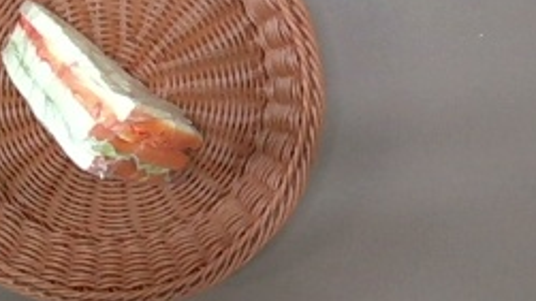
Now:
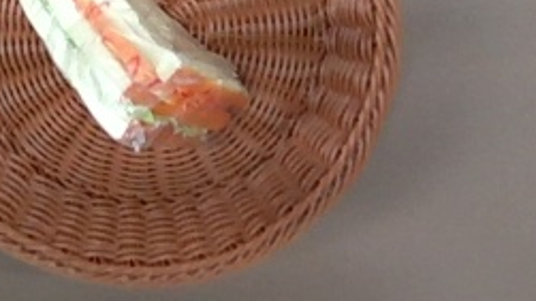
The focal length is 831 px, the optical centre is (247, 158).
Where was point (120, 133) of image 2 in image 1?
[88, 165]
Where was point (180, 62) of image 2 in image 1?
[134, 105]
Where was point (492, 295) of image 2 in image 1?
out of view
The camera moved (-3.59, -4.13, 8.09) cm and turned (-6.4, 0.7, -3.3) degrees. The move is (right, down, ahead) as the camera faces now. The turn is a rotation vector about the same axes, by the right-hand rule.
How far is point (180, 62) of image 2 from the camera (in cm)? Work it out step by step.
In image 1: (134, 105)
Lens distortion: small
Without the rotation = (134, 105) rotated by (6.4, -0.7, 3.3) degrees = (128, 4)
Shift in y = 4 - 62 = -58 px
Pixels from centre = 4 - 158 = -154 px
Depth = (focal length × move down - pixels from centre × move ahead) / shift = (831 × (-4.13) - (-154) × 8.09) / (-58) = (-3432.03 - (-1245.86)) / (-58) = -2186.17 / (-58) = 37.7 cm
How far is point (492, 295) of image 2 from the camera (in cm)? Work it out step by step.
In image 1: out of view, so can't triangulate
Estimated depth ≈ 56.2 cm
